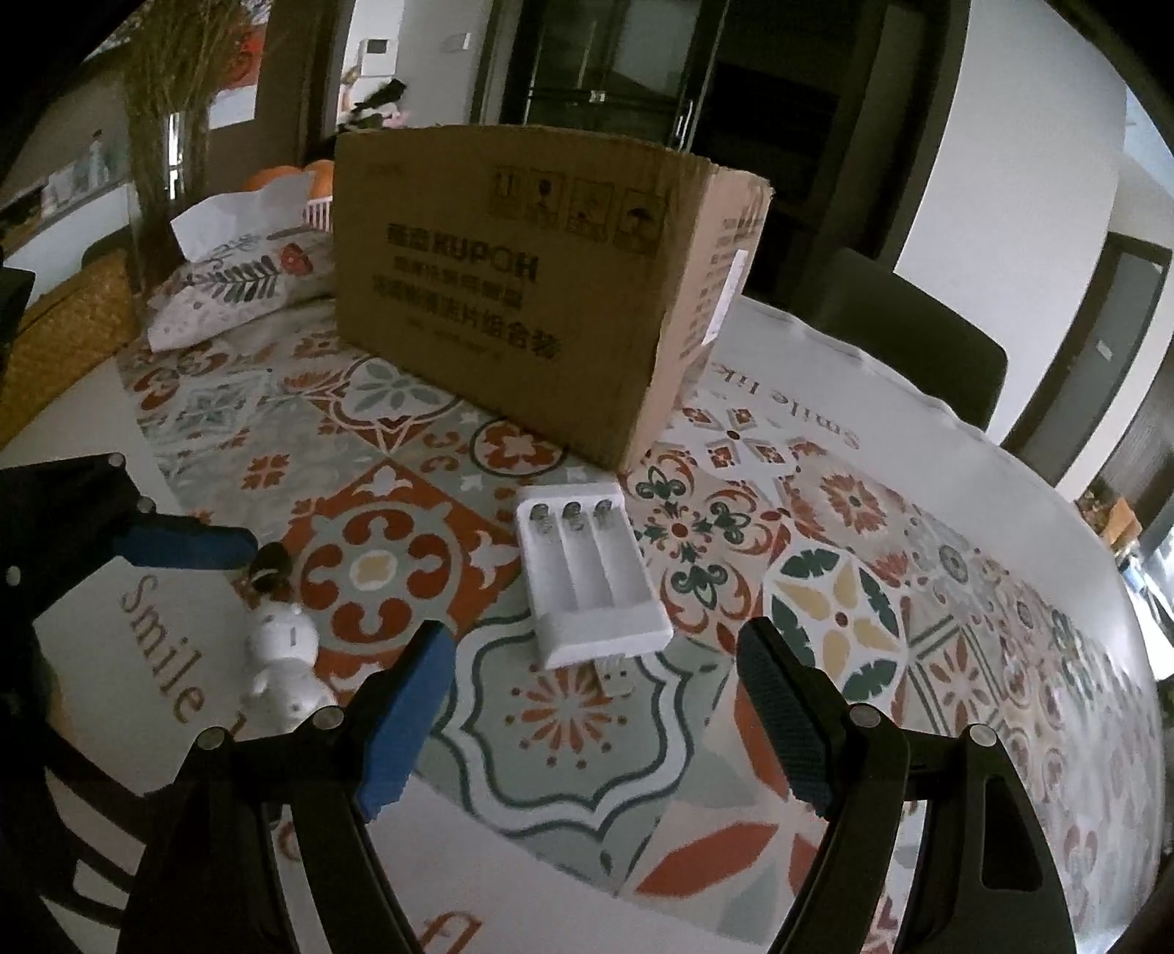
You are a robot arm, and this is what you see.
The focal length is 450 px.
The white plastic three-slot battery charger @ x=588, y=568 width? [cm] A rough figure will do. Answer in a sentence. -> The white plastic three-slot battery charger @ x=588, y=568 has a width of 5 centimetres.
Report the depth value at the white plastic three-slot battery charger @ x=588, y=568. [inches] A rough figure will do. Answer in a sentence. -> The distance between the lens and the white plastic three-slot battery charger @ x=588, y=568 is 7 inches.
